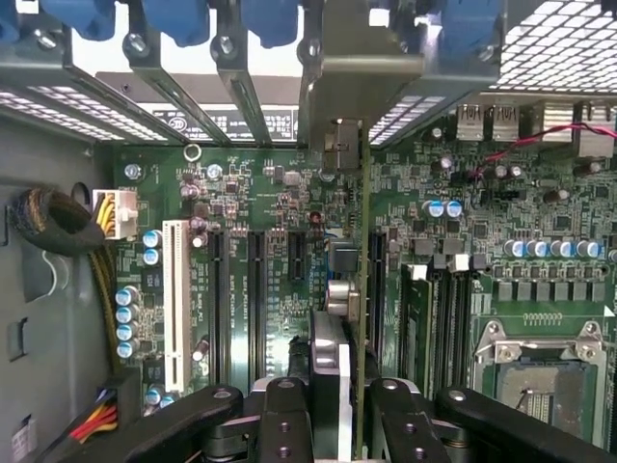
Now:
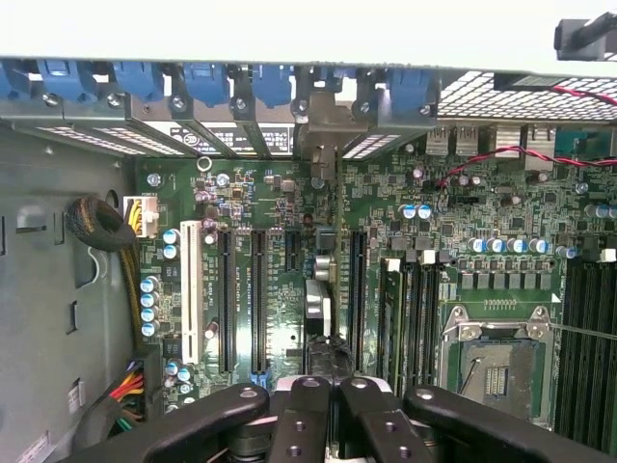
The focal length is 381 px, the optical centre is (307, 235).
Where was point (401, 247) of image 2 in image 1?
[426, 251]
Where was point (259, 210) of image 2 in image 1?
[258, 208]
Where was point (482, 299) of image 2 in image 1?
[522, 313]
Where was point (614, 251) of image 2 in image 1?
out of view
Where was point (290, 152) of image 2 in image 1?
[294, 139]
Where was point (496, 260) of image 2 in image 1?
[538, 267]
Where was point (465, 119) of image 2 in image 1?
[507, 93]
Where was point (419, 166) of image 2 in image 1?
[447, 155]
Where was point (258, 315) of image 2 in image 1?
[257, 332]
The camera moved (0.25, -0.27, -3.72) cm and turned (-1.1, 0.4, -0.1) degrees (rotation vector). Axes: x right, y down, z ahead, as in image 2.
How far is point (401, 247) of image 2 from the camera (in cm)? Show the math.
Match in image 1: (426, 251)
Lens distortion: small
Without the rotation = (426, 251) rotated by (1.1, -0.4, 0.1) degrees = (423, 244)
Disparity in x = 423 - 401 = 22 px
Pixels from centre = 423 - 307 = 116 px
Depth = (focal length * move right - pixels from centre * move ahead) / disparity = (381 * 0.25 - 116 * (-3.72)) / 22 = (95.25 - (-431.52)) / 22 = 526.77 / 22 = 23.9 cm
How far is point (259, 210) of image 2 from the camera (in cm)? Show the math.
Match in image 1: (258, 208)
Lens distortion: small
Without the rotation = (258, 208) rotated by (1.1, -0.4, 0.1) degrees = (255, 201)
Disparity in y = 201 - 210 = -9 px, too small to triangulate
Depth ~ 23.5 cm
